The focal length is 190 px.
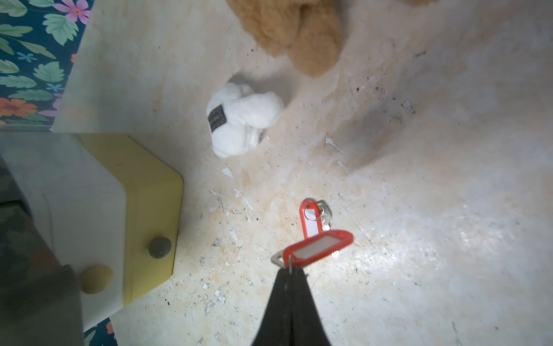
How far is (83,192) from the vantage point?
204mm

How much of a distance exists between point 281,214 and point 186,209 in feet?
0.590

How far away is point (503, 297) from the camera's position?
136mm

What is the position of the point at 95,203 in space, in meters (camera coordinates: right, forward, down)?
(-0.207, 0.211, 0.035)

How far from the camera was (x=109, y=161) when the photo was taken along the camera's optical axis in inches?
10.54

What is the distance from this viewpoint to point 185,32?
0.260 meters

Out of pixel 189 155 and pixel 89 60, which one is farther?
pixel 89 60

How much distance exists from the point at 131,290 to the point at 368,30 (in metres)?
0.413

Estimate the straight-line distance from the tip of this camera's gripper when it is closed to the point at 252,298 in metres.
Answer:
0.205

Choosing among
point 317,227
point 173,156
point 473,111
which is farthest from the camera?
point 173,156

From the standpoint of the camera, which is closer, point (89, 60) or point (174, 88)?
point (174, 88)

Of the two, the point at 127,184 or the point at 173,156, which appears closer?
the point at 127,184

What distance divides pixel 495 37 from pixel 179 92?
1.084 ft

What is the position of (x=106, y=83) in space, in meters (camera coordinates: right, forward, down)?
(-0.363, 0.392, -0.162)

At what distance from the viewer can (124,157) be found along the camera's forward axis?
0.291 m

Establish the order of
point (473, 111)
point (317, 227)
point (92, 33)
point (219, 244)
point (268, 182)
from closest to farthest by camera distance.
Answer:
point (473, 111) → point (317, 227) → point (268, 182) → point (219, 244) → point (92, 33)

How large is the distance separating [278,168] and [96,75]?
477 mm

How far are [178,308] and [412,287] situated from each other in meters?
0.397

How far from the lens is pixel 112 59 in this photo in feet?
1.209

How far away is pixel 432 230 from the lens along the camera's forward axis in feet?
0.498

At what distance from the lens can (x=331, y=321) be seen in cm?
20.7

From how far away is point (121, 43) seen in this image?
0.344 m

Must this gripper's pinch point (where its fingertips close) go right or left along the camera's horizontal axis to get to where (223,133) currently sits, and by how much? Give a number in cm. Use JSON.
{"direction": "left", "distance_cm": 6.2}

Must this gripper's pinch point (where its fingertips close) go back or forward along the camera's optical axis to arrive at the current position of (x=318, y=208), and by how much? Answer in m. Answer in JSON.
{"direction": "forward", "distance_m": 0.100}

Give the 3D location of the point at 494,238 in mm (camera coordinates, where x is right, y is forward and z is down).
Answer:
(146, 135, 46)

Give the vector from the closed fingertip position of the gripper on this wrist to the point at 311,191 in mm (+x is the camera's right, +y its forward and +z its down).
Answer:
(26, 103, -30)

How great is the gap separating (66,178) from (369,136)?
323mm
